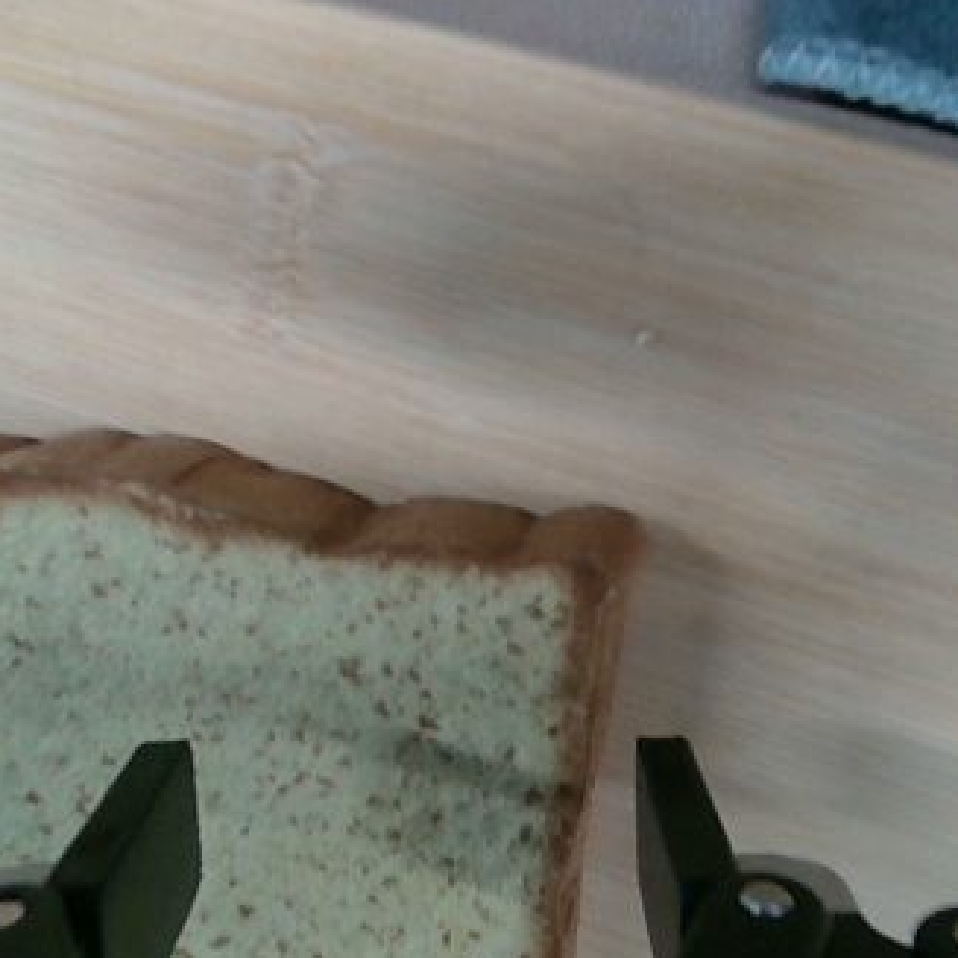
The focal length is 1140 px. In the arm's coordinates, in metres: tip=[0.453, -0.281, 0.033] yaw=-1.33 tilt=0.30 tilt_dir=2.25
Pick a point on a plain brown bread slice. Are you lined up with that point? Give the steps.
Plain brown bread slice: pixel (382, 675)
Spot straight below the gripper: (428, 760)
Error right in the picture ≈ -0.007 m
Error up in the picture ≈ 0.013 m
Picture right, in the arm's axes = (cos(yaw), sin(yaw)) = (cos(-1.33), sin(-1.33)) = (0.238, -0.971)
Picture up, in the arm's axes = (-sin(yaw), cos(yaw)) = (0.971, 0.238)
Move = error right * picture right + error up * picture up = -0.007 * (0.238, -0.971) + 0.013 * (0.971, 0.238) = (0.011, 0.010) m
Goal = tip + move = (0.453, -0.281) + (0.011, 0.010) = (0.464, -0.271) m
Length of the move = sqrt(0.011^2 + 0.010^2) = 0.015 m
Lined up (within 0.02 m)? 0.015 < 0.02, so yes
